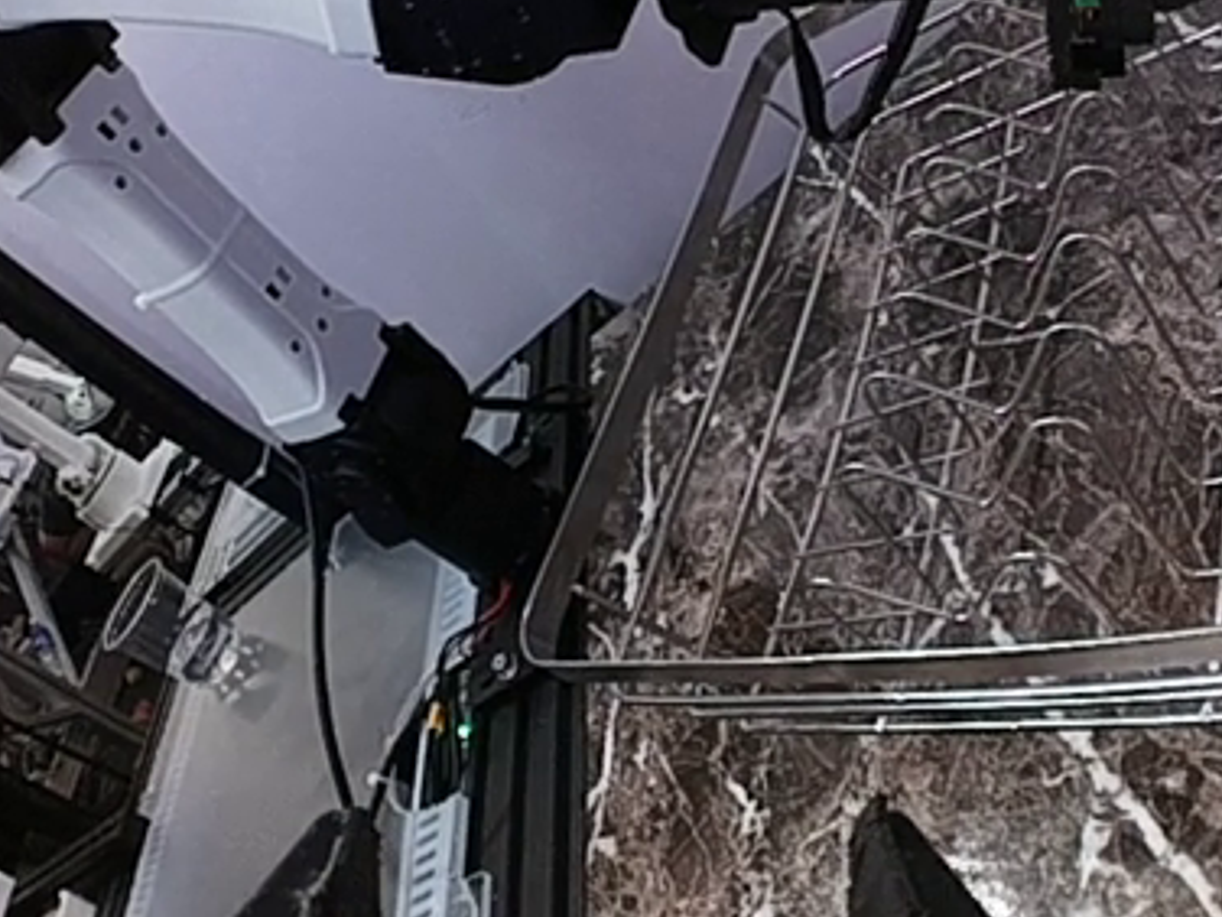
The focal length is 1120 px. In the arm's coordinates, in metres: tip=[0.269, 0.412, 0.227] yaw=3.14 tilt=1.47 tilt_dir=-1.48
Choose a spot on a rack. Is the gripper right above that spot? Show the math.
Rack: at (1077, 411)
Spot straight below the gripper: below the picture
Error right in the picture ≈ 0.018 m
Error up in the picture ≈ 0.240 m
Picture right, in the arm's axes = (cos(yaw), sin(yaw)) = (cos(3.14), sin(3.14)) = (-1.000, 0.002)
Picture up, in the arm's axes = (-sin(yaw), cos(yaw)) = (-0.002, -1.000)
Move = error right · picture right + error up · picture up = 0.018 · (-1.000, 0.002) + 0.240 · (-0.002, -1.000) = (-0.018, -0.240) m
Target = tip + move = (0.269, 0.412) + (-0.018, -0.240) = (0.251, 0.172) m
Distance to move = √((-0.018)² + (-0.240)²) = 0.241 m
Lined up (within 0.02 m)? 0.241 ≥ 0.02, so no
